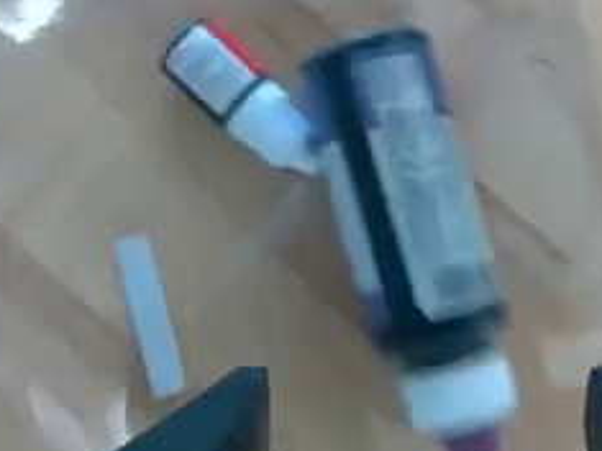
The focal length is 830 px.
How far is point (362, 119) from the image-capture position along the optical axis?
7.63 inches

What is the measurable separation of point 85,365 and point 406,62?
0.118 metres

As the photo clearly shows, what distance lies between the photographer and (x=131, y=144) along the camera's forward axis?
0.237 metres

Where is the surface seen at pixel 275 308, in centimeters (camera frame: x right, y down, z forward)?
(-0.7, 2.3, 23.3)

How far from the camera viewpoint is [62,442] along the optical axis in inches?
9.05

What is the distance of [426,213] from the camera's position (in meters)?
0.191

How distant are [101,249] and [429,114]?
9.9cm

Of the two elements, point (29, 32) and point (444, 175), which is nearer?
point (444, 175)

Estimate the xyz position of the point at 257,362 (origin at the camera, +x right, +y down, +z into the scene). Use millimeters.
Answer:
(-12, 38, 231)

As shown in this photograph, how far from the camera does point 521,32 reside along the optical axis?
23.9 cm

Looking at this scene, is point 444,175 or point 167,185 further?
point 167,185

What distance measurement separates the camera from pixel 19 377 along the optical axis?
9.11 inches

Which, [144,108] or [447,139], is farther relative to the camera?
[144,108]

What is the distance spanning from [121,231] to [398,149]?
85mm

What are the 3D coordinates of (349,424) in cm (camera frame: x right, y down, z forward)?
(1.4, 5.5, 23.0)

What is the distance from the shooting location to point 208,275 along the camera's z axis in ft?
0.766

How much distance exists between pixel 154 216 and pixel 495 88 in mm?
102

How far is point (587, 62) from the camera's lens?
0.780ft

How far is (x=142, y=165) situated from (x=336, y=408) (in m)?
0.086

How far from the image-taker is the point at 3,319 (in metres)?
0.233

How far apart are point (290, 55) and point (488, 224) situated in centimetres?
7.3
